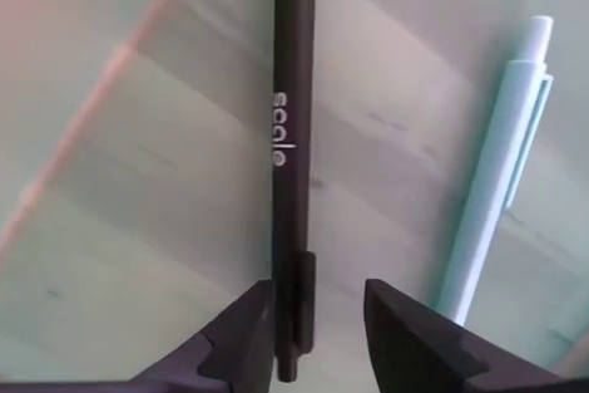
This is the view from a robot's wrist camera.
Operator: Along the gripper's pointing direction, would the pale blue pen at x=524, y=89 lie beyond a 3 cm advance? Yes or no?
Robot: no
Operator: how much to move the arm left or right and up or down so it lines up with the black pen at x=293, y=45
(in cm) Count right and up as positive.
Robot: [-0.9, +6.2]
Operator: How far is the black pen at x=293, y=45 beyond where the jaws currently end, along the gripper axis? (in cm)
Robot: 1.4
Operator: need to line up on the pale blue pen at x=524, y=89, how much each way
(in cm) Count right and up as positive.
Robot: [+5.4, +5.2]
